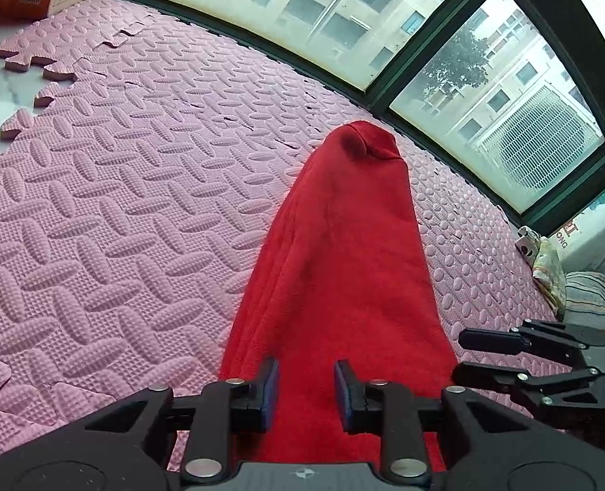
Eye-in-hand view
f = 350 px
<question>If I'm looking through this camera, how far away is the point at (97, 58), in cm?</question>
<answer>29.7 cm</answer>
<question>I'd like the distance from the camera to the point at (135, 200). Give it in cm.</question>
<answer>21.5 cm</answer>
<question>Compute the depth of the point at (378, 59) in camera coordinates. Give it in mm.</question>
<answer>605 mm</answer>
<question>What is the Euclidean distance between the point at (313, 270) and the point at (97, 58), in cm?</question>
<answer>33.1 cm</answer>
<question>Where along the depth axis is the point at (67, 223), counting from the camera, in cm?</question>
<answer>17.4 cm</answer>
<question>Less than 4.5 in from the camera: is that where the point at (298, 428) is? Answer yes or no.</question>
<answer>No</answer>
